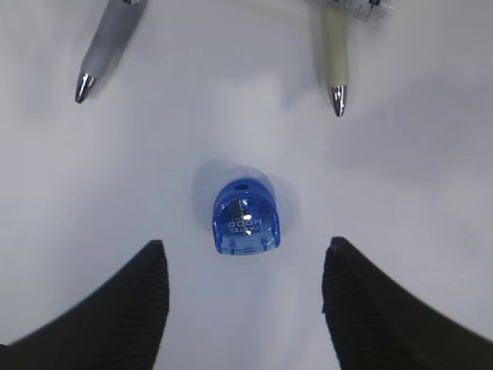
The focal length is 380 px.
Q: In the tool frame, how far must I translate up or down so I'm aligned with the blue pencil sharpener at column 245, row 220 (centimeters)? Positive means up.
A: -3.3
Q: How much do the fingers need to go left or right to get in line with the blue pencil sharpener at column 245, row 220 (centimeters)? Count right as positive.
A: 0.2
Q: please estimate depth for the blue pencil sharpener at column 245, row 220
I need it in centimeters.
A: 19.8
